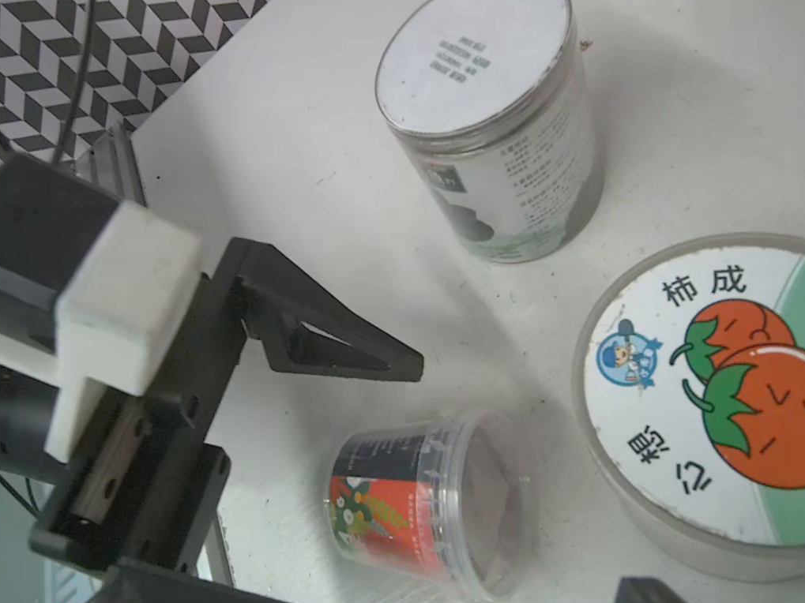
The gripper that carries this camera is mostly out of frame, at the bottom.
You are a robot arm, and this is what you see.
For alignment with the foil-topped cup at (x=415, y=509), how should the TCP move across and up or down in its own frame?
It's 25 mm to the right and 64 mm down.
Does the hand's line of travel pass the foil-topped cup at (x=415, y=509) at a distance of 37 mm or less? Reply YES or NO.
NO
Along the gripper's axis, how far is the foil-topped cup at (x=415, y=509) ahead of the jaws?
Something like 81 mm.
